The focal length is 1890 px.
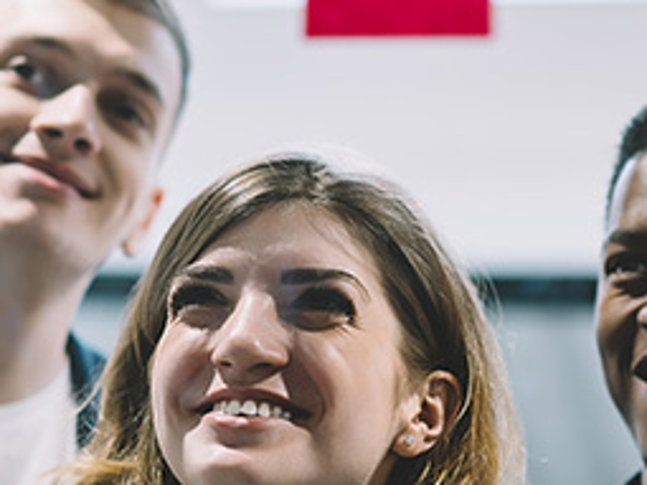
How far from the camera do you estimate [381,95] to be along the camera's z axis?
269cm

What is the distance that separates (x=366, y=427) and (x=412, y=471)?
0.13 metres

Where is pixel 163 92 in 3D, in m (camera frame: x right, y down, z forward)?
(-0.13, -0.12, 1.55)

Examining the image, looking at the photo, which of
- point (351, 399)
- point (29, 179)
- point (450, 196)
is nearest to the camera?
point (351, 399)

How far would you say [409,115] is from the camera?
9.06 ft

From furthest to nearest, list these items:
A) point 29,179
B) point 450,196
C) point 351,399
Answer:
point 450,196 > point 29,179 > point 351,399

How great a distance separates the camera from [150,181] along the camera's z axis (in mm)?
1576

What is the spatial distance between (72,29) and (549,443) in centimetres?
192

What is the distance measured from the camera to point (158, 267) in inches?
51.3

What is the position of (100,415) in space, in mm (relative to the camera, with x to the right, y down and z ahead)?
(-157, 122, 1344)

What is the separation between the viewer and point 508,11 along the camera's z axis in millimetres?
2608

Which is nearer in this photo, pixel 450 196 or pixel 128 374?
pixel 128 374

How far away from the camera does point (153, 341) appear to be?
4.28 feet

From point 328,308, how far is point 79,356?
1.53ft

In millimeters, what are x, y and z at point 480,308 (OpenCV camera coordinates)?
(112, 47, 1340)

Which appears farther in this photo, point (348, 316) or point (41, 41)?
point (41, 41)

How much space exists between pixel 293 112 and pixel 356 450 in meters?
1.50

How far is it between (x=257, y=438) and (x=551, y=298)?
6.74ft

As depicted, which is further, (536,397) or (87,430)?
(536,397)

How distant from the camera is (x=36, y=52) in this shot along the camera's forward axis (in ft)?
4.96

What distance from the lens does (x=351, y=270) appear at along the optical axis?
124 centimetres

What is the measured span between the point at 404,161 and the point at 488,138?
0.43ft

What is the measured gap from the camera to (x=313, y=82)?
2.64 m
